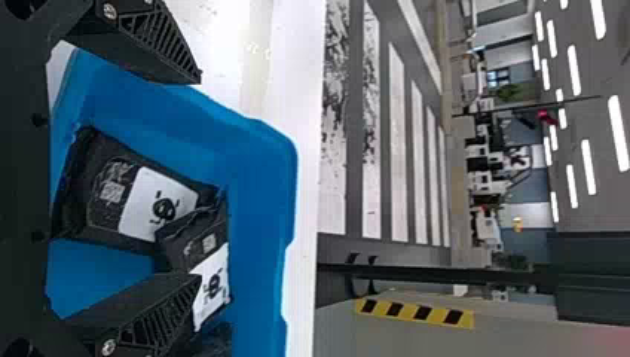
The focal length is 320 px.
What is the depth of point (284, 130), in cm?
50.6
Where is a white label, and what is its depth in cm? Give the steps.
Location: (161, 201)
Endpoints: (146, 239), (170, 179)
Size in the image = sqrt((170 - 146)^2 + (239 - 179)^2) = 65 px
Real size: about 5.6 cm
Distance from the camera = focal length * real size / size in the image = 320 * 5.6 / 65 = 27.6 cm
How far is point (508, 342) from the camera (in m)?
1.827
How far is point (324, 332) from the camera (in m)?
1.977
